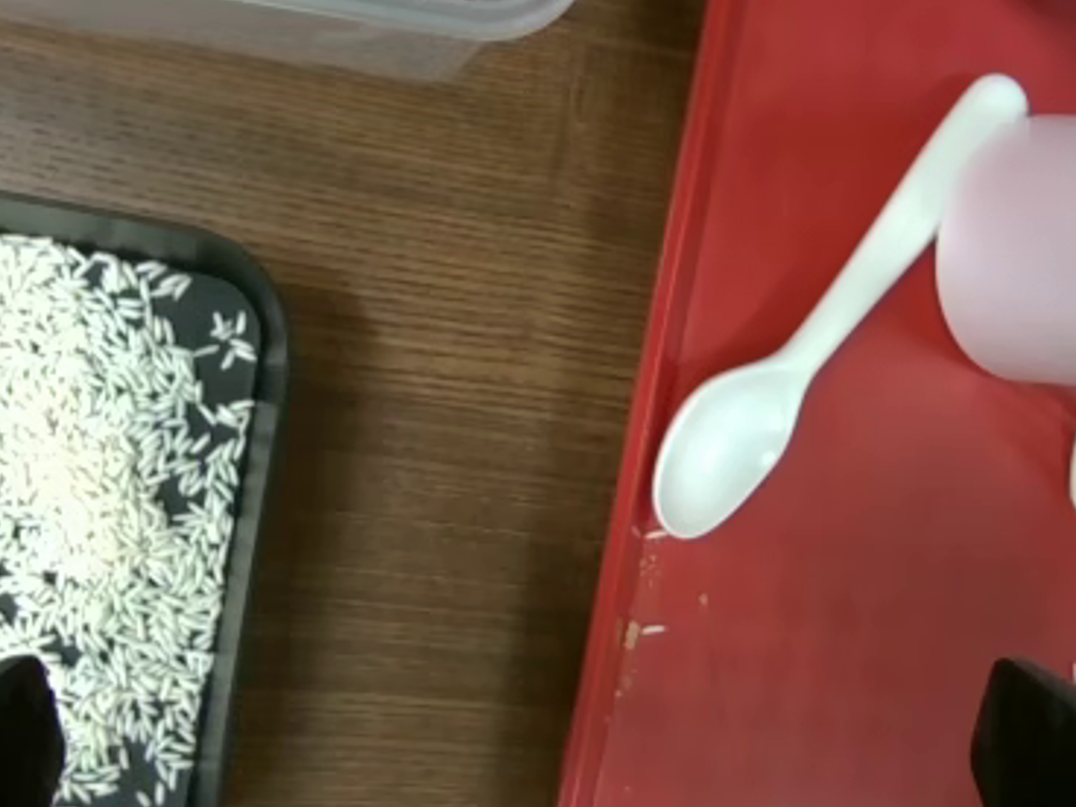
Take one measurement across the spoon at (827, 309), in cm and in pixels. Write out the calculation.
Real span ≈ 15.7 cm
Edges: (661, 518), (1012, 80)
Apparent span = √((1012 - 661)² + (518 - 80)²) = 561 px
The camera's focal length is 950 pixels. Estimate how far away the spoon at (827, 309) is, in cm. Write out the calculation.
Depth = focal length · real span / apparent span = 950 · 15.7 / 561 = 26.6 cm
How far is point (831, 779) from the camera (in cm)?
28.6
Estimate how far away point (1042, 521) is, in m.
0.291
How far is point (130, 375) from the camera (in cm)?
23.8
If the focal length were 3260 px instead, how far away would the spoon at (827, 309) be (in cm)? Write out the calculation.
Depth = focal length · real span / apparent span = 3260 · 15.7 / 561 = 91.2 cm
